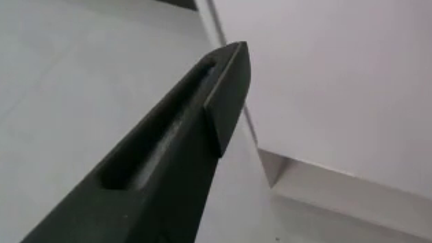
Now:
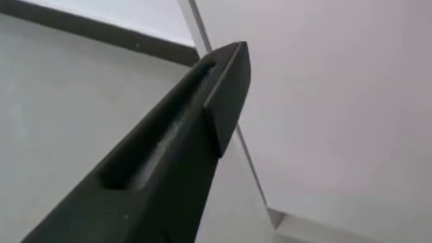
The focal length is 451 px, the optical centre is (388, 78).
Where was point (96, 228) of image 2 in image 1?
on the gripper
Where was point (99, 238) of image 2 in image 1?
on the gripper
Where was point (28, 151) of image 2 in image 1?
out of view
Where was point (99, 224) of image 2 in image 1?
on the gripper
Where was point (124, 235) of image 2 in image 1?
on the gripper
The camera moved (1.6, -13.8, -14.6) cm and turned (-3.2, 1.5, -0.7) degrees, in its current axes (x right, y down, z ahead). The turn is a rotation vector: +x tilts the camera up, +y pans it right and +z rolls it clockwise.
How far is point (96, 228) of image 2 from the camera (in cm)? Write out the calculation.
In image 1: it moves with the camera, so can't triangulate
Estimated depth: about 6.6 cm
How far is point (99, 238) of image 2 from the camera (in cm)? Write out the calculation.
In image 1: it moves with the camera, so can't triangulate
Estimated depth: about 6.5 cm
